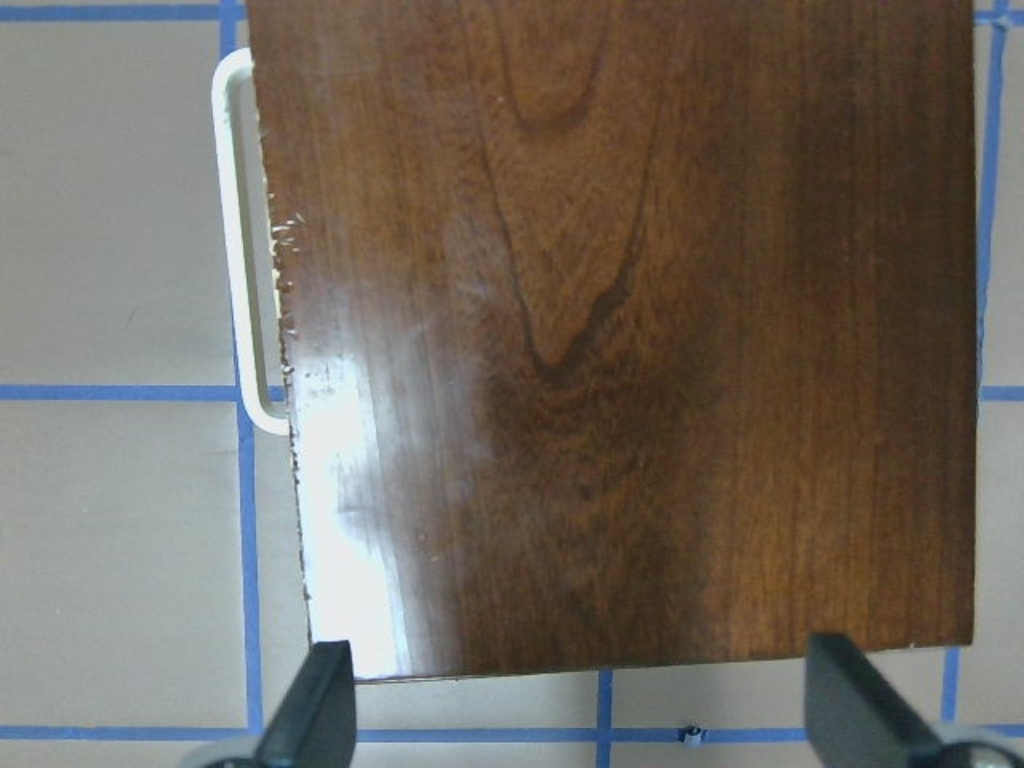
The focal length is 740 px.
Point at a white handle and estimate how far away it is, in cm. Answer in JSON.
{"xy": [232, 72], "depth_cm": 31.3}
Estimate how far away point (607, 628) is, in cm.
28.5
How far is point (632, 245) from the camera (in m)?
0.269
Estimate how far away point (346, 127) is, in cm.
26.3
